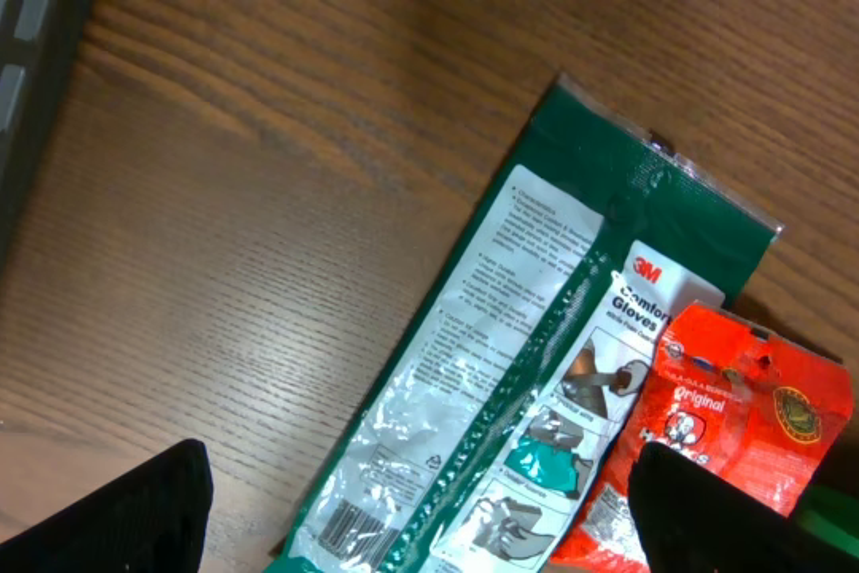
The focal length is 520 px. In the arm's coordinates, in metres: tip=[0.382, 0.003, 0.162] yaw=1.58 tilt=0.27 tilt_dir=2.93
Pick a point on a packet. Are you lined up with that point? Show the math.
Packet: at (606, 239)
Spot straight below the gripper: (395, 289)
Offset right in the image: about 0.102 m
Offset up in the image: about 0.026 m
Image right, in the arm's axes = (cos(yaw), sin(yaw)) = (cos(1.58), sin(1.58)) = (-0.009, 1.000)
Image up, in the arm's axes = (-sin(yaw), cos(yaw)) = (-1.000, -0.009)
Move = offset right * image right + offset up * image up = 0.102 * (-0.009, 1.000) + 0.026 * (-1.000, -0.009) = (-0.027, 0.102) m
New position = tip + move = (0.382, 0.003) + (-0.027, 0.102) = (0.355, 0.105) m
Length of the move = sqrt((-0.027)^2 + 0.102^2) = 0.106 m
Lined up (within 0.02 m)? 0.106 >= 0.02, so no
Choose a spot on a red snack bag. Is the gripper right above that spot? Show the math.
Red snack bag: at (743, 403)
Spot straight below the gripper: (395, 289)
Offset right in the image: about 0.169 m
Offset up in the image: about -0.052 m
Image right, in the arm's axes = (cos(yaw), sin(yaw)) = (cos(1.58), sin(1.58)) = (-0.009, 1.000)
Image up, in the arm's axes = (-sin(yaw), cos(yaw)) = (-1.000, -0.009)
Move = offset right * image right + offset up * image up = 0.169 * (-0.009, 1.000) + (-0.052) * (-1.000, -0.009) = (0.050, 0.169) m
New position = tip + move = (0.382, 0.003) + (0.050, 0.169) = (0.432, 0.172) m
Length of the move = sqrt(0.050^2 + 0.169^2) = 0.176 m
Lined up (within 0.02 m)? 0.176 >= 0.02, so no
